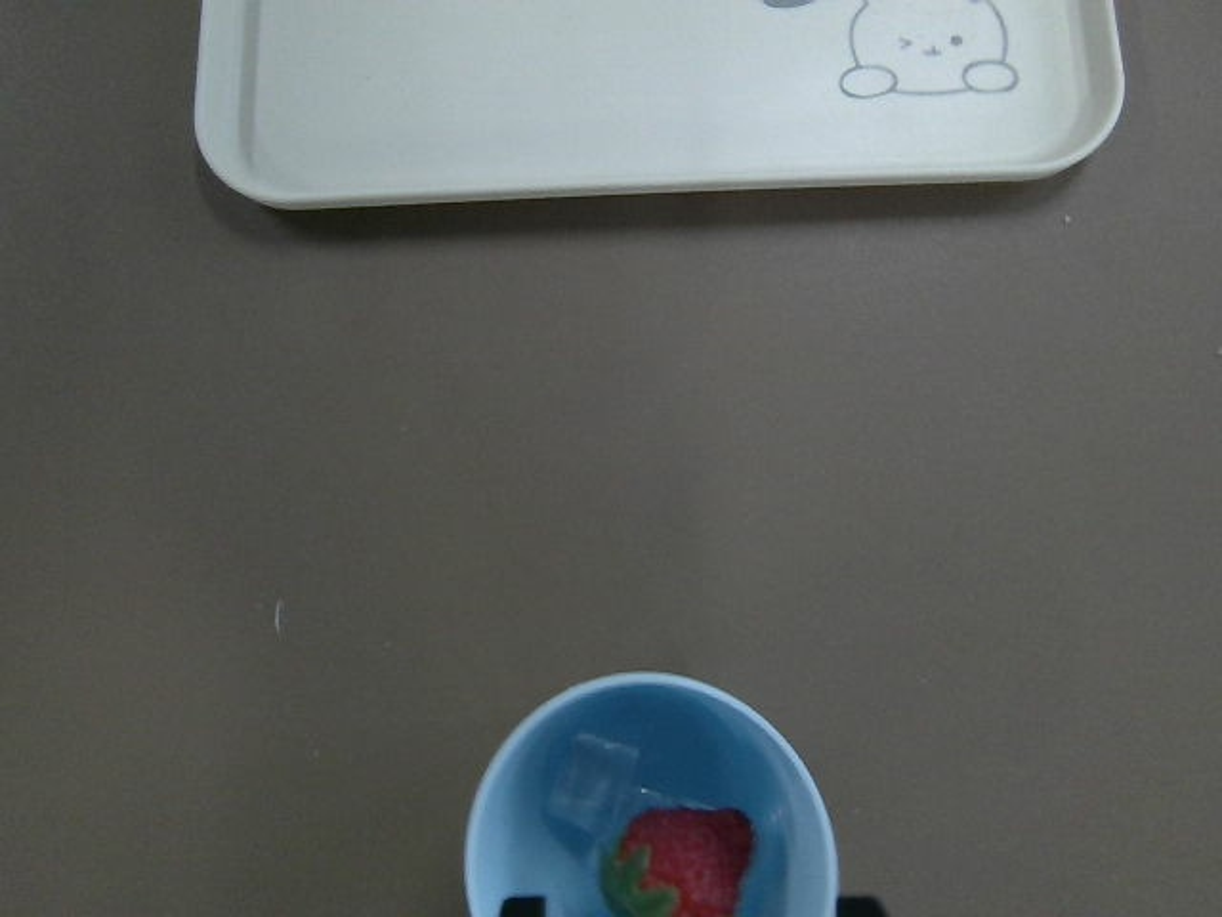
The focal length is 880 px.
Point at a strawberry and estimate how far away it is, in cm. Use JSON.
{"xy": [680, 860], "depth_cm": 22.6}
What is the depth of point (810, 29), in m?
0.306
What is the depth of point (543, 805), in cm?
23.5
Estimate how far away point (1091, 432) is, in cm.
27.9
